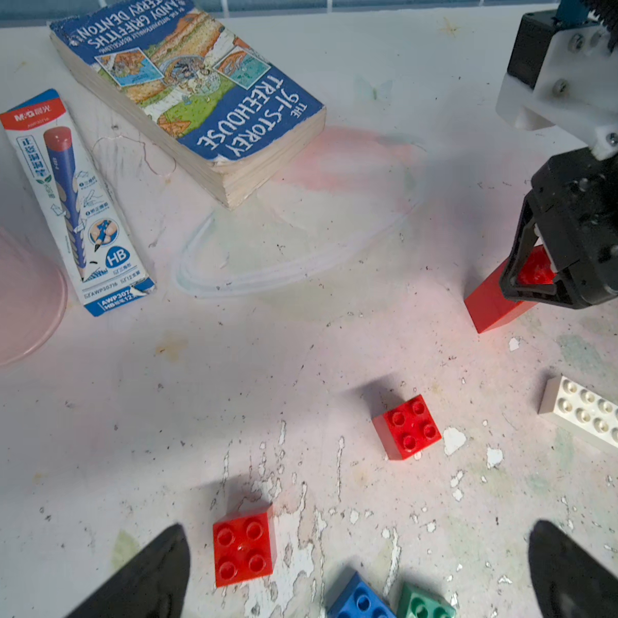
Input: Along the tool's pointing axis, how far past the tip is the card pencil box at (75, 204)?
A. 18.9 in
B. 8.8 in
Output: B
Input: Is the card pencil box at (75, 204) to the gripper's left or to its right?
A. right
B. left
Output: B
